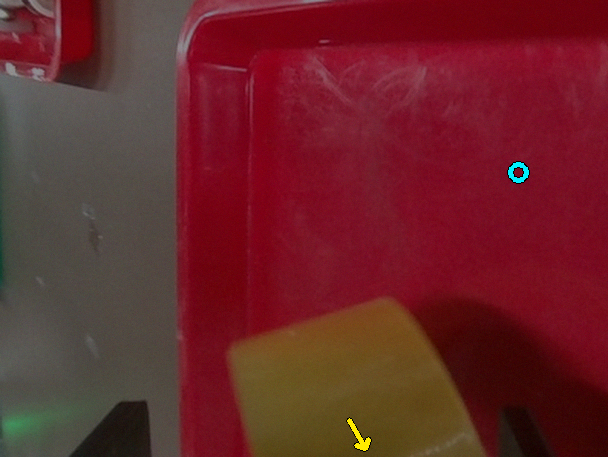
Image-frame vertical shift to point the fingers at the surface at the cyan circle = Up
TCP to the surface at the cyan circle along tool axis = 2.1 cm
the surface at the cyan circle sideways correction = Right 5.6 cm
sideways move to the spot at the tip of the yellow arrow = Right 1.0 cm
